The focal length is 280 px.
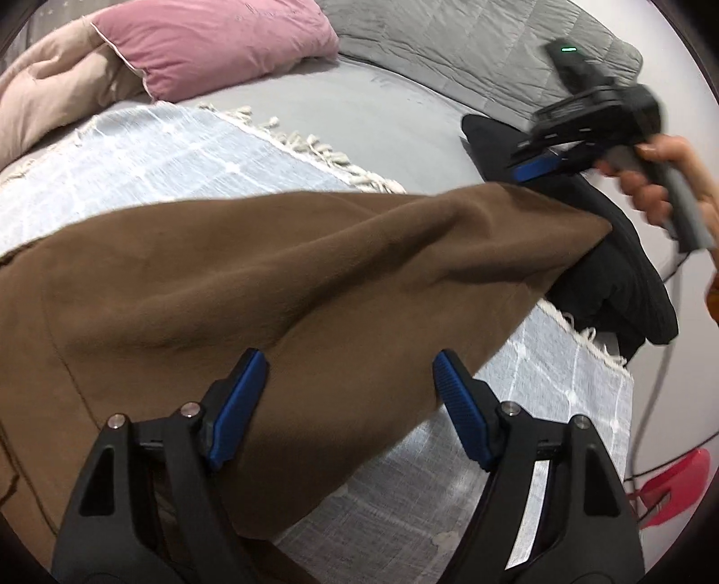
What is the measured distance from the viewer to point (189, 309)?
0.117 m

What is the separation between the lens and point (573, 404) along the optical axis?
158 millimetres

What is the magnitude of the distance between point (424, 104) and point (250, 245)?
67.6cm

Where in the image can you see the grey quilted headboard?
(449, 49)

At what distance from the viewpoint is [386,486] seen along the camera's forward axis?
106 millimetres

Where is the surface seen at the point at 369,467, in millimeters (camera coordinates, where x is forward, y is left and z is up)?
(111, -9, -87)

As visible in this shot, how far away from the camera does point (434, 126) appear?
0.486 metres

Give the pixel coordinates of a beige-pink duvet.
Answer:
(49, 103)

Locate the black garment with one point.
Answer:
[629,287]

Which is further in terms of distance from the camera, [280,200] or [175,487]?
[280,200]

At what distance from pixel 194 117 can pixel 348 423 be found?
40.4 cm

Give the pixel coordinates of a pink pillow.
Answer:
[215, 40]

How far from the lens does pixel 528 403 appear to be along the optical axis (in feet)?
0.496

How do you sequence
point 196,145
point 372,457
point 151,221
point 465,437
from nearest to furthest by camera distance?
point 465,437 → point 372,457 → point 151,221 → point 196,145

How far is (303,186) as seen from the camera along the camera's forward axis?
240 millimetres

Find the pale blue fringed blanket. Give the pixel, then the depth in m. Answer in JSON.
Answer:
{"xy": [157, 152], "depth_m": 0.235}

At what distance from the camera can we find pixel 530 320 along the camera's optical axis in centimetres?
20.1

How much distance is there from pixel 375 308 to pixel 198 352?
3.82 inches

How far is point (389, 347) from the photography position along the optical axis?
0.457ft

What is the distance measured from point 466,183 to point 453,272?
0.231 meters

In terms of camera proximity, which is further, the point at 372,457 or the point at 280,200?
the point at 280,200

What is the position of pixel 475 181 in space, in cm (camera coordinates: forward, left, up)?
(35.8, -18.5, 15.2)
